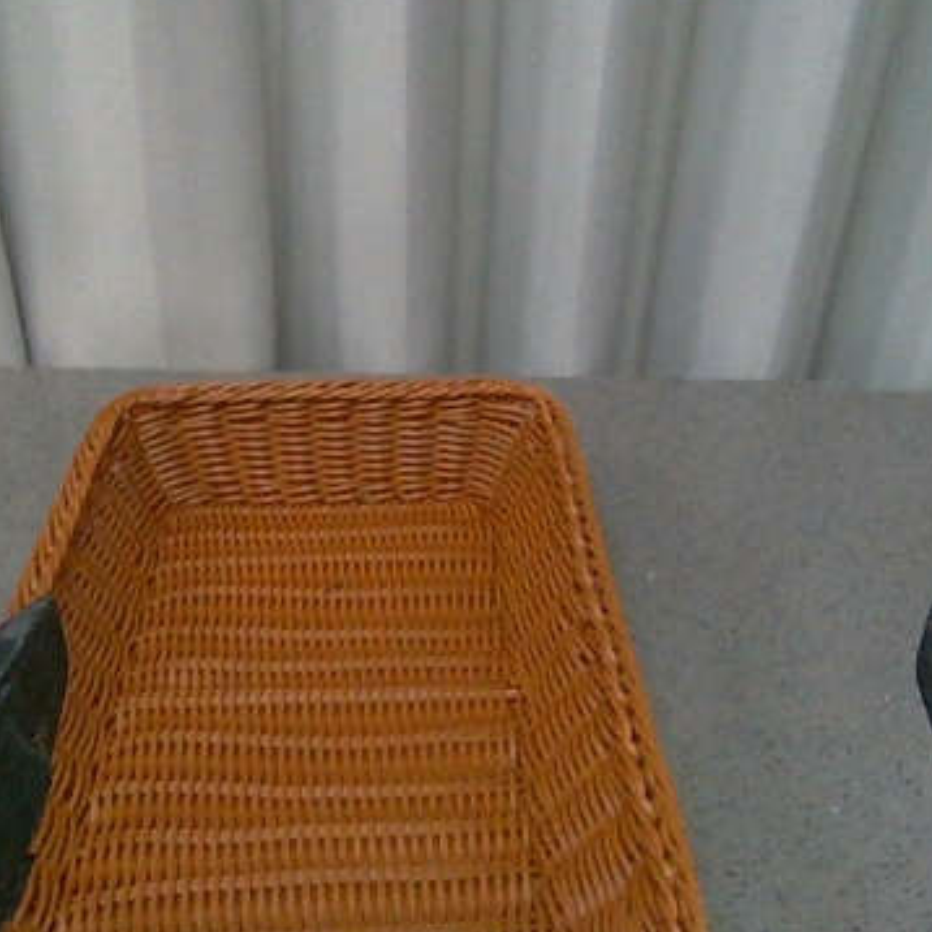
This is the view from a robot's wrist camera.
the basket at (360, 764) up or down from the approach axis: Down
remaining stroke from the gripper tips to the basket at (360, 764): 0.205 m
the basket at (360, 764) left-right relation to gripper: Left
